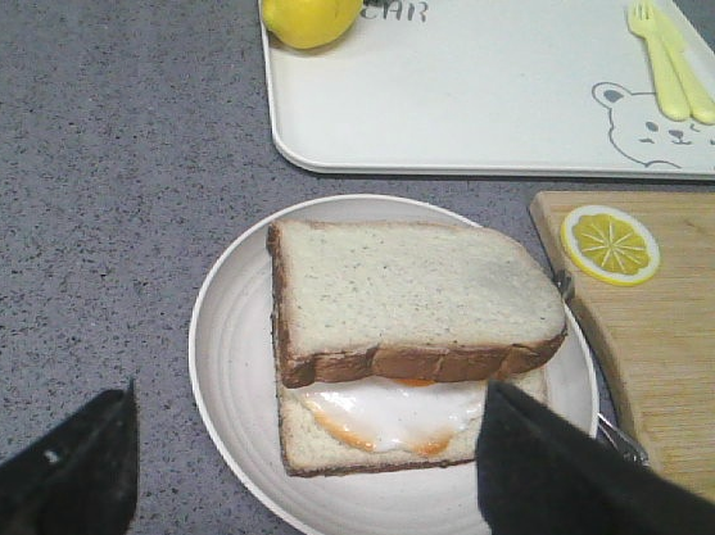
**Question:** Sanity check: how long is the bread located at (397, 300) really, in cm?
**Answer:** 14.4 cm

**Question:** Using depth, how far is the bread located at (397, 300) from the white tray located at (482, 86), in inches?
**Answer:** 10.3 in

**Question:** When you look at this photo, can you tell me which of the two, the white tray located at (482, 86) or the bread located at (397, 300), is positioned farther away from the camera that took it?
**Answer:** the white tray

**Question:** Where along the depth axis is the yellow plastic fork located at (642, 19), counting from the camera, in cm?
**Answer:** 56.2 cm

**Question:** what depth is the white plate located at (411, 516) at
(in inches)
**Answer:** 11.2 in

